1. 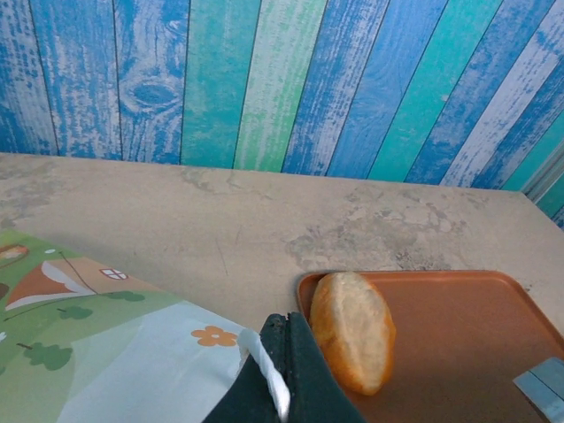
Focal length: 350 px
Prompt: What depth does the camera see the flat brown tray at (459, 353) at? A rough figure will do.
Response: Roughly 43 centimeters

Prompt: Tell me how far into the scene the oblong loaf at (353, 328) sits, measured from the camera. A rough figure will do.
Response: Roughly 36 centimeters

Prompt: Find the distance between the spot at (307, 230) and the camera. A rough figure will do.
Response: Roughly 54 centimeters

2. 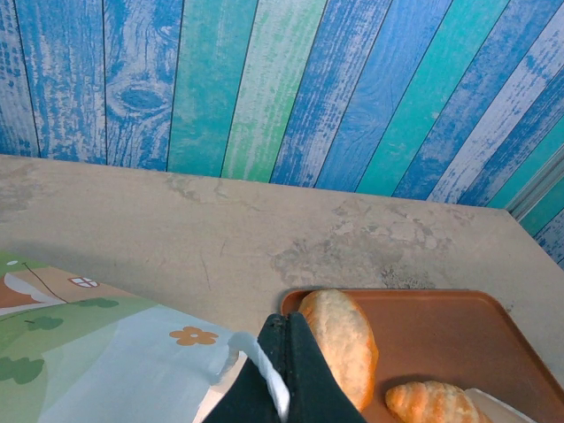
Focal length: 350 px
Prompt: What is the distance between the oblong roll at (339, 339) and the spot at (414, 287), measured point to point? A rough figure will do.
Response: Roughly 23 centimeters

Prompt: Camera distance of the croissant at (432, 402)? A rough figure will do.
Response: Roughly 36 centimeters

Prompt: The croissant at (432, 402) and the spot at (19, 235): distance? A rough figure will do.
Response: Roughly 51 centimeters

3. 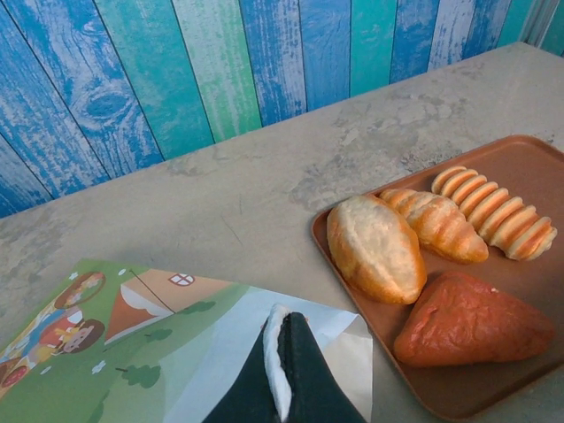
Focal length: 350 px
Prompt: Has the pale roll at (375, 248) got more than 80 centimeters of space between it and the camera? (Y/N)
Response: N

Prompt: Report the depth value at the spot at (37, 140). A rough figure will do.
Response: Roughly 51 centimeters

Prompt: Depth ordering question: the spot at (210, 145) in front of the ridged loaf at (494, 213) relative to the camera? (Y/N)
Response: N

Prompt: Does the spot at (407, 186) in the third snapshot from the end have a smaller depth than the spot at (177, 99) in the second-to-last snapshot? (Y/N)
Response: N

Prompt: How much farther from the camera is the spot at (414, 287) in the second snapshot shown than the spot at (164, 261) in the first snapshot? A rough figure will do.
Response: 11 centimeters

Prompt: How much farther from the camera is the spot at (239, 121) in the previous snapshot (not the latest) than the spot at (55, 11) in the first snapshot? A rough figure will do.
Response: 14 centimeters

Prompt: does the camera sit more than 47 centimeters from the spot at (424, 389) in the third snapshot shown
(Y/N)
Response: N

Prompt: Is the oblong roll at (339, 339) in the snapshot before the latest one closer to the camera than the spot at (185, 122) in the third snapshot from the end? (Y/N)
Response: Y

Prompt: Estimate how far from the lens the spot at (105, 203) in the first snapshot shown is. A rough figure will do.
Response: Roughly 49 centimeters

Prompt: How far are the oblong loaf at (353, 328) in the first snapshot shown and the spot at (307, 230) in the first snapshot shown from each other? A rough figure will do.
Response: Roughly 21 centimeters

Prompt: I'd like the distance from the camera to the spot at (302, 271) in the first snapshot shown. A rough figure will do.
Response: Roughly 48 centimeters

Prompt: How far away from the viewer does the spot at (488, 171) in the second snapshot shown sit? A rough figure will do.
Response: Roughly 78 centimeters

